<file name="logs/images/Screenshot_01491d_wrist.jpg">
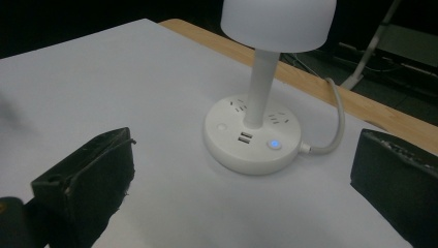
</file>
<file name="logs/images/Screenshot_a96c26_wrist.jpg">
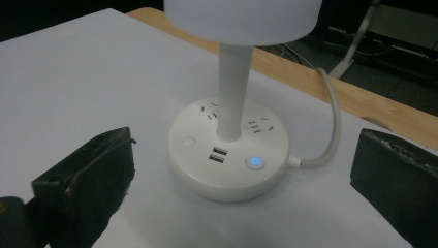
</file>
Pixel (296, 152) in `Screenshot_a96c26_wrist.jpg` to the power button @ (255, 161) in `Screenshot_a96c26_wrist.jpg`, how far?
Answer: 71 mm
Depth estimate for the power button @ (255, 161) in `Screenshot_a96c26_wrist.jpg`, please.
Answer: 194 mm
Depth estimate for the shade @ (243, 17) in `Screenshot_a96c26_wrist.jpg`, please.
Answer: 101 mm
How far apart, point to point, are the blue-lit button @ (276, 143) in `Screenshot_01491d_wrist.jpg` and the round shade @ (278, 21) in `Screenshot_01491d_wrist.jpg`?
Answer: 134 mm
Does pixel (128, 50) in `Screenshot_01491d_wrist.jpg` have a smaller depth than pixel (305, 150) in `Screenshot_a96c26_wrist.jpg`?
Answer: no
